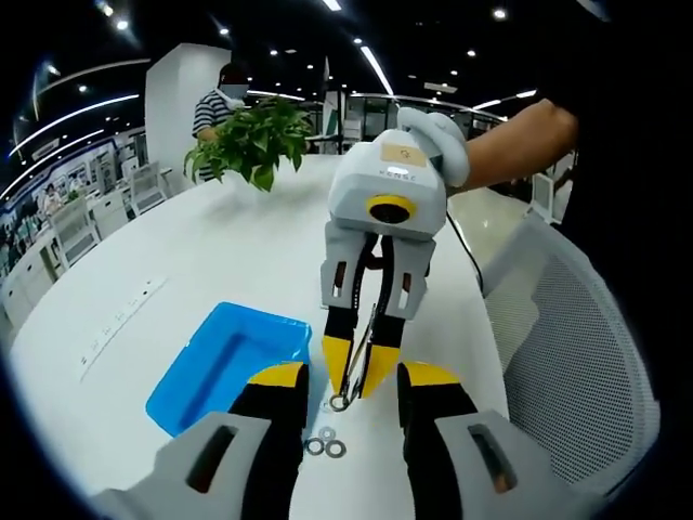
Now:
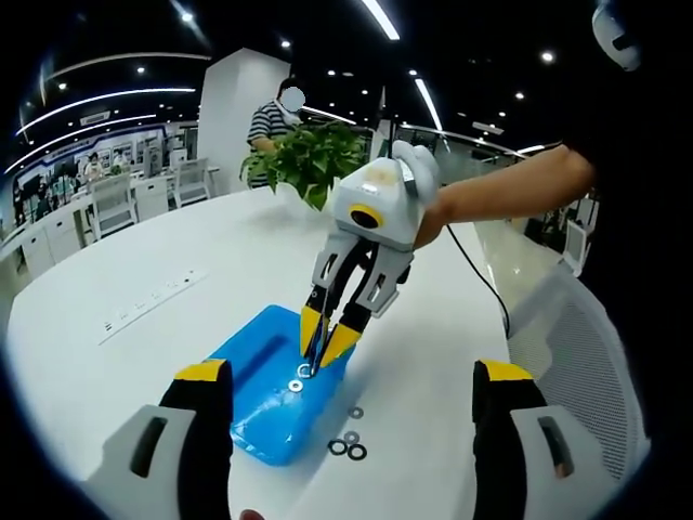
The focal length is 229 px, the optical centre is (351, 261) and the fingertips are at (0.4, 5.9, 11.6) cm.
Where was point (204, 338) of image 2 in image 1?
[167, 350]
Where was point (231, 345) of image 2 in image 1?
[187, 352]
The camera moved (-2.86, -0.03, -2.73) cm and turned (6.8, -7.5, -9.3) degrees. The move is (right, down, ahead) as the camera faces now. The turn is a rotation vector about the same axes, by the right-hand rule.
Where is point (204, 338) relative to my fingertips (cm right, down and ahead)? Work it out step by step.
Same point in image 1: (167, 350)
Lens distortion: too large to triangulate
Depth by eye ≈ 26.5 cm
Right of the camera ≈ -21.0 cm
Down from the camera ≈ 11.0 cm
Offset = (right, down, depth) - fingertips = (-21.0, 11.0, 26.5) - (0.4, 5.9, 11.6) = (-21.4, 5.1, 14.9) cm
Between the fingers? no
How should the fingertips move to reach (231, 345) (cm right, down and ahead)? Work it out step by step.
Same point in image 1: (187, 352)
Lens distortion: too large to triangulate
Depth by eye ≈ 21.4 cm
Right of the camera ≈ -13.1 cm
Down from the camera ≈ 9.1 cm
Offset = (right, down, depth) - fingertips = (-13.1, 9.1, 21.4) - (0.4, 5.9, 11.6) = (-13.5, 3.2, 9.8) cm
Between the fingers? no
